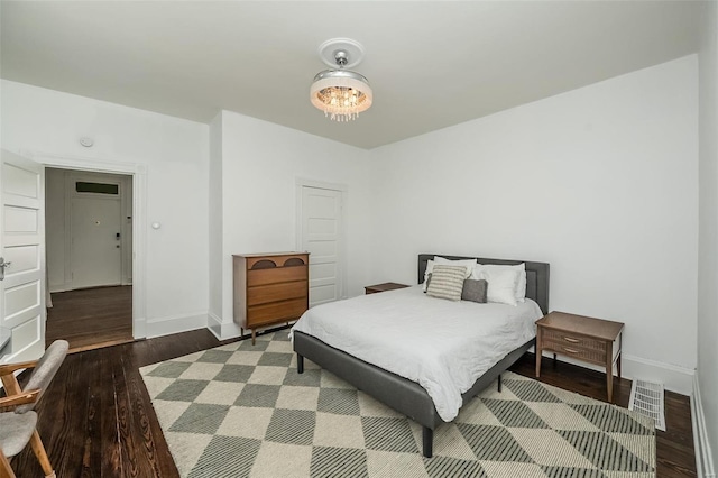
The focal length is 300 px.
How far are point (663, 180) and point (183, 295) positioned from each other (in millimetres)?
5181

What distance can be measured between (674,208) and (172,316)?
5.30 m

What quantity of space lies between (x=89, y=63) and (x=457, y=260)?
4.08 meters

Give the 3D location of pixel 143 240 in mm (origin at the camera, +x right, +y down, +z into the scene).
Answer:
(-2603, 20, 3652)

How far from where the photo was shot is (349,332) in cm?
228

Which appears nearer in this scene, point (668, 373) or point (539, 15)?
point (539, 15)

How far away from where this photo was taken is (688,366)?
2426 millimetres

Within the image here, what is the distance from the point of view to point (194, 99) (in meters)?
3.30

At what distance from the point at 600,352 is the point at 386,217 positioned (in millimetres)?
3231

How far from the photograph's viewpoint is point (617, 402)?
7.64 feet

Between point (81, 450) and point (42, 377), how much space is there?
2.67 feet

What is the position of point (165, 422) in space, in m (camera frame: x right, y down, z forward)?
(-1.31, 1.25, 2.06)

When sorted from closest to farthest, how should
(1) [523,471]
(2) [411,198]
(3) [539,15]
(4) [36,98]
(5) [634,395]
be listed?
1. (1) [523,471]
2. (3) [539,15]
3. (5) [634,395]
4. (4) [36,98]
5. (2) [411,198]

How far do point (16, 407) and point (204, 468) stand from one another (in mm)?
952

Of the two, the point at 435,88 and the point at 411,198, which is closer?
the point at 435,88

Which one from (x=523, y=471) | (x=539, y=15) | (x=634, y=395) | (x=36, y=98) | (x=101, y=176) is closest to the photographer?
(x=523, y=471)

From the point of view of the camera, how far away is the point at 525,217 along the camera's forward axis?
3352 millimetres

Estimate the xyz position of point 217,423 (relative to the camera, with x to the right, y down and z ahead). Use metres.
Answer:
(-0.96, 1.25, 2.04)

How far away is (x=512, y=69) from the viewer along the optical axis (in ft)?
8.57

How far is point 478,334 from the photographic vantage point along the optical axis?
217cm

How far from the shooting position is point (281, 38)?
2217 millimetres

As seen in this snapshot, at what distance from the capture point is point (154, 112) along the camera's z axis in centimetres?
370

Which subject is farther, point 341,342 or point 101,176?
point 101,176
